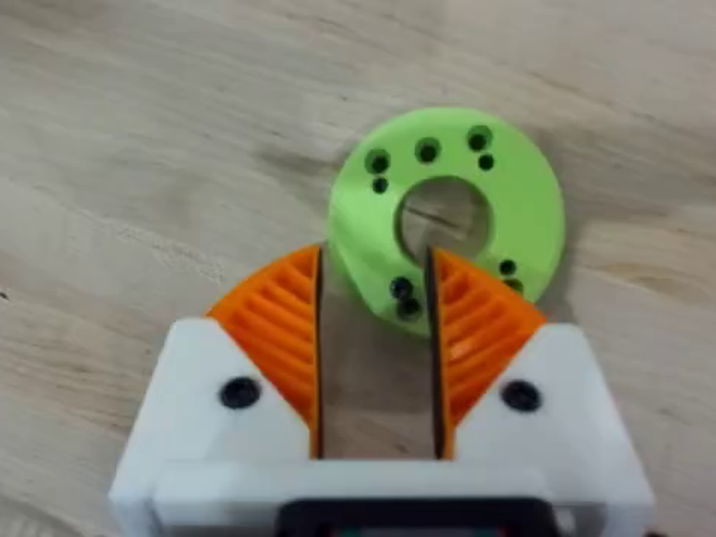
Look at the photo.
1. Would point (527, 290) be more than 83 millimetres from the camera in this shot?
Yes.
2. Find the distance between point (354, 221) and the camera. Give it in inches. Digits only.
8.3
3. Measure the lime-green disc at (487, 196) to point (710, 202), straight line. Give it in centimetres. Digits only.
9.2
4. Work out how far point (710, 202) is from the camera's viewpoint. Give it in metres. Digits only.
0.213
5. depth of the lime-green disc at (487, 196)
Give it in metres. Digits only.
0.205
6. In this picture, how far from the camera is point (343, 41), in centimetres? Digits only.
23.1
